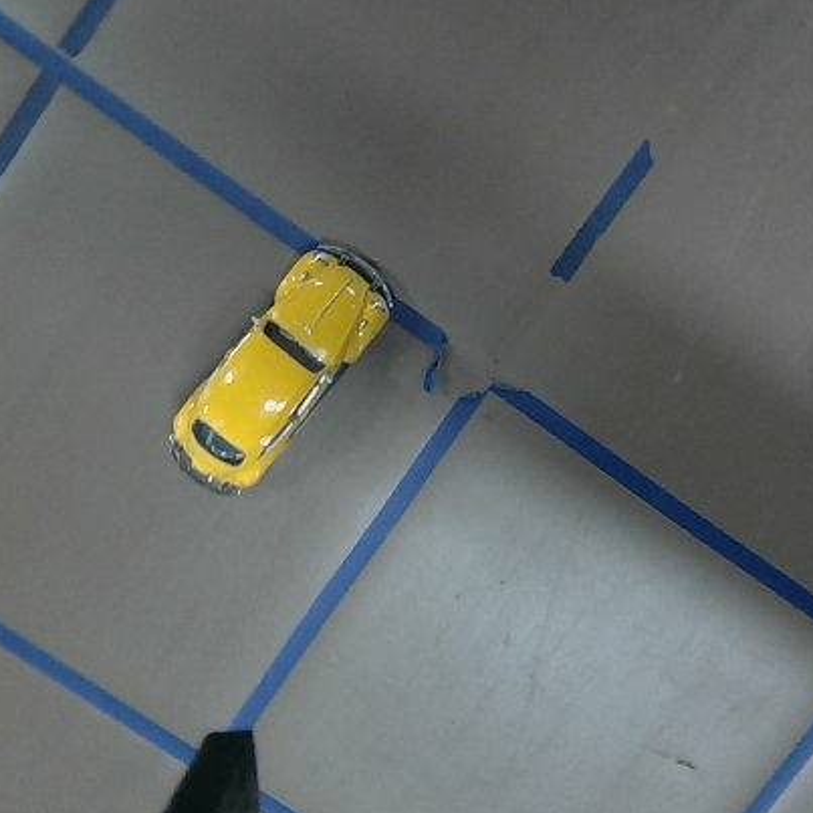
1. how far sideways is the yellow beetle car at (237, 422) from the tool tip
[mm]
I'd say 115 millimeters to the left.
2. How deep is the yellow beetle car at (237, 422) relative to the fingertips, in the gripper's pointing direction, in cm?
That'd be 24.8 centimeters.
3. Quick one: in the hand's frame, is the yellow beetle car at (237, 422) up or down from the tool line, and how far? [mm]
It's 24 millimeters up.
